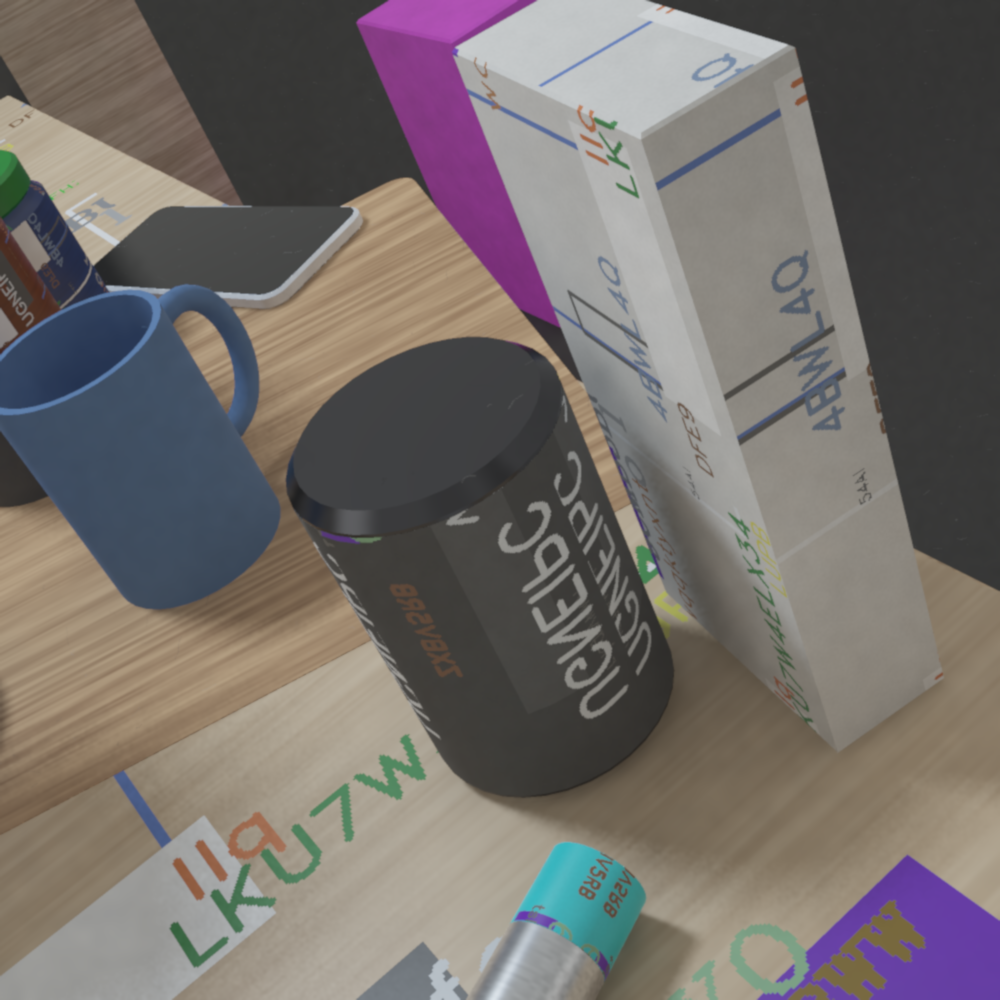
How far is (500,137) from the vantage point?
325 millimetres

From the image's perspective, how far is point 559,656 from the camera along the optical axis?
35.4 centimetres

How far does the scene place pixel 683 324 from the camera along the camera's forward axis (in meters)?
0.289

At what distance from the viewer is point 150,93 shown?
2.287 m

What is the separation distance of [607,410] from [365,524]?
3.26 inches

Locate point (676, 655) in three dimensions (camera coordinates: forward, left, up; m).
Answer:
(0.410, -0.052, -0.046)

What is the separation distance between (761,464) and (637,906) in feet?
0.370

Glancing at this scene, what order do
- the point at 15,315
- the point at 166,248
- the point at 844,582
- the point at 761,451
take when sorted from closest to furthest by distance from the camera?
the point at 761,451, the point at 844,582, the point at 15,315, the point at 166,248

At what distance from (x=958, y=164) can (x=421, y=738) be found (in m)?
2.078

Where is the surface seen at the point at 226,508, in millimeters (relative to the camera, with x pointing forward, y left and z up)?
(504, 98, -3)

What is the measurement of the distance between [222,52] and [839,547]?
13.293 feet

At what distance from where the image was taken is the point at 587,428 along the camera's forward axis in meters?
0.507

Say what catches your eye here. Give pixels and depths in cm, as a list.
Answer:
- box (715, 336): 28.4 cm
- can (486, 563): 33.0 cm

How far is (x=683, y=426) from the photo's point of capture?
0.326 m

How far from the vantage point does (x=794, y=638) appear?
34.2 centimetres

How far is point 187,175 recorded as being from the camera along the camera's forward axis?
2.372 m

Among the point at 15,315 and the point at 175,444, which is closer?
the point at 175,444

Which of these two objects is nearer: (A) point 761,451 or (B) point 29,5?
(A) point 761,451
